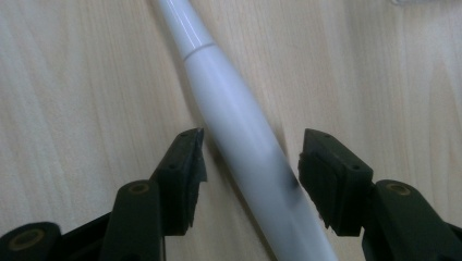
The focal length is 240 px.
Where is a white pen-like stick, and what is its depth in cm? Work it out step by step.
Position in the image: (248, 148)
Endpoints: (217, 145), (266, 120)
Span in the image = sqrt((266 - 217)^2 + (145 - 120)^2) = 55 px
True span ≈ 2.2 cm
Distance = focal length * true span / span in the image = 240 * 2.2 / 55 = 9.6 cm
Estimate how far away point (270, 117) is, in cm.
12.1
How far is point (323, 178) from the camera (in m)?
0.080
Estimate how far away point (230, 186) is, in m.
0.120
